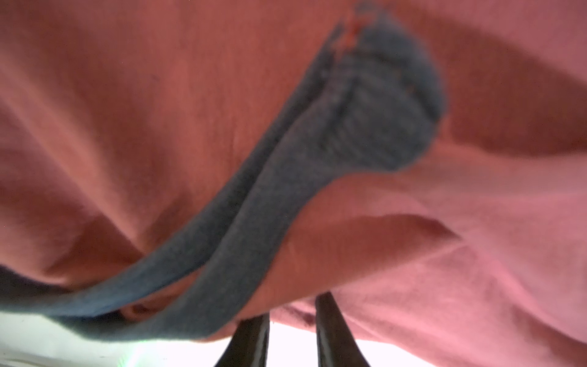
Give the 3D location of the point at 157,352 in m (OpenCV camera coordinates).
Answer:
(-0.094, 0.110, 0.143)

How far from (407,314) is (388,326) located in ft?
0.047

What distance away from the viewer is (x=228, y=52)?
0.176 feet

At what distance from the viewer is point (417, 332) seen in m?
0.109

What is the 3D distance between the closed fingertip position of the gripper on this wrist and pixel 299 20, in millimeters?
99

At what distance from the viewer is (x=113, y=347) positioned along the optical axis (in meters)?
0.144

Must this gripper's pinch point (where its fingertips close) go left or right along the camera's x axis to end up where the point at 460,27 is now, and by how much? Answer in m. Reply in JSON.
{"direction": "right", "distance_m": 0.041}

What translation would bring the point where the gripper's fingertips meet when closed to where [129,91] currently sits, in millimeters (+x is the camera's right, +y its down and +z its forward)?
(-45, -75, -37)

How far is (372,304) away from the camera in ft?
0.334

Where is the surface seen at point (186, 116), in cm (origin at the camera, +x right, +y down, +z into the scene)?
(-3.2, -1.9, 6.1)

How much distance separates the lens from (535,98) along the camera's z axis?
54mm

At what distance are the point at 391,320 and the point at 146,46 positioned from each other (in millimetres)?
144

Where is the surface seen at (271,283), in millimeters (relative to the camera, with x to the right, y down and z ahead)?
(-7, 32, 71)

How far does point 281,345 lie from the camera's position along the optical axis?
13.0cm

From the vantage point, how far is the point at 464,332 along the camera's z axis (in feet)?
0.338

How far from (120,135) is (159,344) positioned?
143 mm

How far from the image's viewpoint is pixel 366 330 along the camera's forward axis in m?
0.114

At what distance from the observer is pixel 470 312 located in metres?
0.095

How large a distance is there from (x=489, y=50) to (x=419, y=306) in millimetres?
99

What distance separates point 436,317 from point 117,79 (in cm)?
15.4
